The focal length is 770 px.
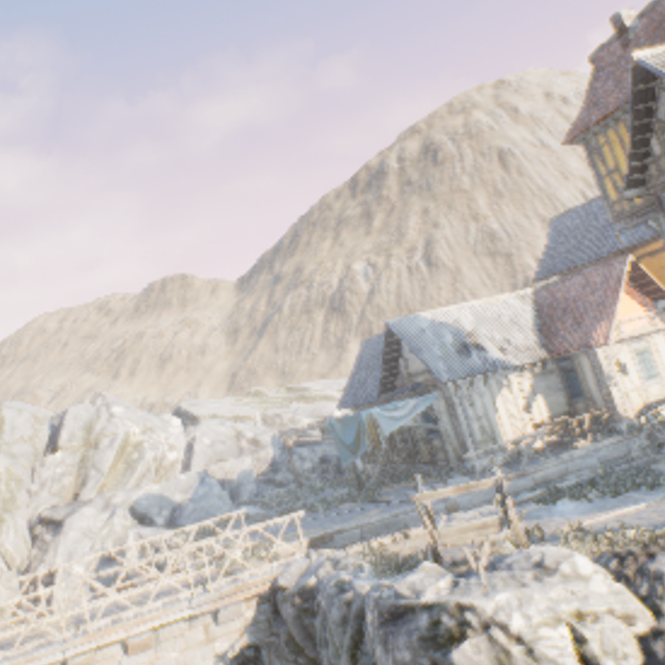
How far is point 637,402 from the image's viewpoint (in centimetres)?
3201

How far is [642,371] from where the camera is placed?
3246 centimetres

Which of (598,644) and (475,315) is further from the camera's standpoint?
(475,315)

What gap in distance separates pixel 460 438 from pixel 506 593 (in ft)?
61.4

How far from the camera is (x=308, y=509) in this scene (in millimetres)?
30427

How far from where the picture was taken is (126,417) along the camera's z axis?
41.6m

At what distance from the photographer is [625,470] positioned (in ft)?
73.1

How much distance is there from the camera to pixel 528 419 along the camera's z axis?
32577mm

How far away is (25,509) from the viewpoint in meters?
36.3

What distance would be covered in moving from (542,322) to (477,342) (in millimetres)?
3466

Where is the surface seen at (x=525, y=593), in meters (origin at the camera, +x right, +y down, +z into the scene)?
(2.79, 3.89, 12.84)

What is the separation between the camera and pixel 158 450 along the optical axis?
40.1 meters

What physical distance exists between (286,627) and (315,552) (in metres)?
2.05

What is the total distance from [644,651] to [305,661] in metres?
8.64

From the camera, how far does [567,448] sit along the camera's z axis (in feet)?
101

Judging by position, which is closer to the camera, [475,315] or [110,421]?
[475,315]

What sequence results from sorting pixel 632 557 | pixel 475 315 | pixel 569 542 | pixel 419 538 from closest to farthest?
pixel 632 557
pixel 569 542
pixel 419 538
pixel 475 315

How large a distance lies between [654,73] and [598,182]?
623cm

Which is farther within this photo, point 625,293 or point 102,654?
point 625,293

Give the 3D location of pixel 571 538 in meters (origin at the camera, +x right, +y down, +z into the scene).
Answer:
(4.35, 3.79, 16.03)

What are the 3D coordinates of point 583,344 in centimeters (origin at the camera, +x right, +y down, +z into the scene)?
(926, 28, 3157)

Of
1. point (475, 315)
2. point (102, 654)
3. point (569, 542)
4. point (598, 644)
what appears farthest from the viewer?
point (475, 315)

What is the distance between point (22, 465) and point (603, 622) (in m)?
33.0
